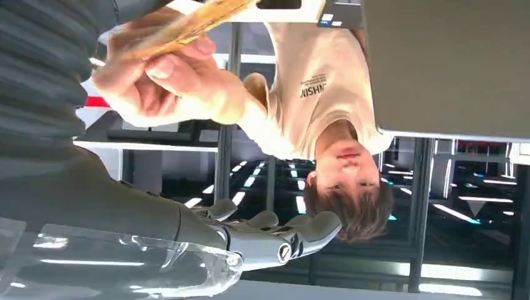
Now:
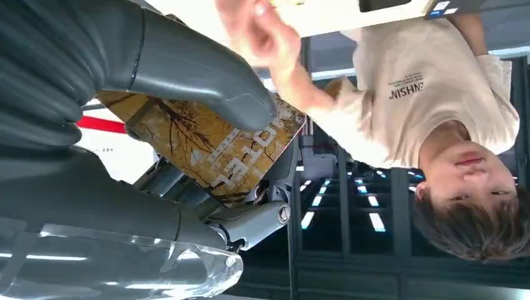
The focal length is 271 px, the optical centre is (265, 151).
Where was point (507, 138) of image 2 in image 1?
[382, 139]
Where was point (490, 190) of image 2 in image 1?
[359, 181]
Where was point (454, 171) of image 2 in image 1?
[335, 163]
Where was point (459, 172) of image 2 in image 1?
[339, 164]
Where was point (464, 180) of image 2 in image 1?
[341, 172]
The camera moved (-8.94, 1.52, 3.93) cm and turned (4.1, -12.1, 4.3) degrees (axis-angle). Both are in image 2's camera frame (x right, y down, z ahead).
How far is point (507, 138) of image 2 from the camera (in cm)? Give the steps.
Match in image 1: (382, 139)
Lens distortion: small
Corrected for the turn = (382, 139) rotated by (-4.1, 12.1, -4.3) degrees = (457, 146)
Disparity in x = 457 − 507 = -50 px
Pixels from centre = 457 − 265 = 192 px
Depth = (focal length × move right − pixels from centre × move ahead) / disparity = (271 × (-8.94) − 192 × 3.93) / (-50) = (-2422.74 − 754.56) / (-50) = -3177.3 / (-50) = 63.5 cm
